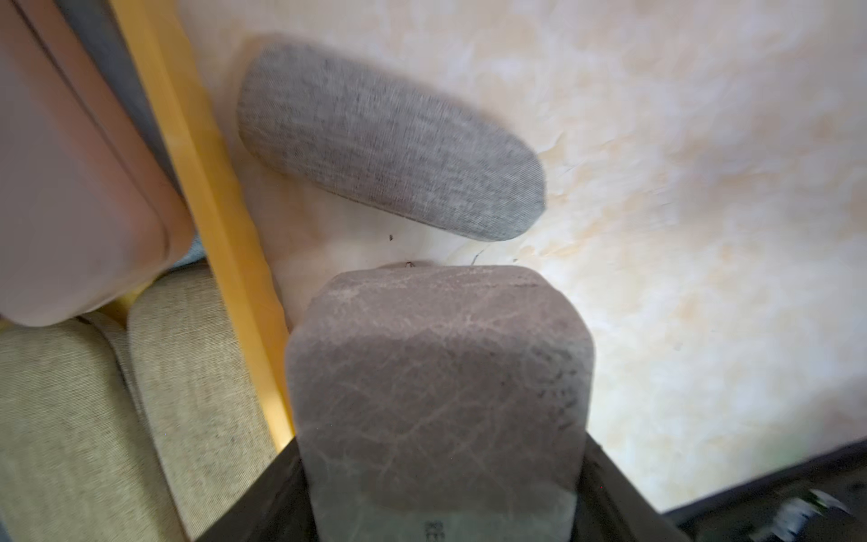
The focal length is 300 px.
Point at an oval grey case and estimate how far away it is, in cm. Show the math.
Location: (341, 125)
Opposite edges: (241, 88), (544, 202)
Apparent size = sqrt((544 - 241)^2 + (202 - 88)^2) = 324 px
Physical size: about 15.5 cm
Distance = focal length * physical size / apparent size = 300 * 15.5 / 324 = 14.4 cm
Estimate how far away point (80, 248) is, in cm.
10.4
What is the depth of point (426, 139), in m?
0.148
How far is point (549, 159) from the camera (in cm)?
19.8
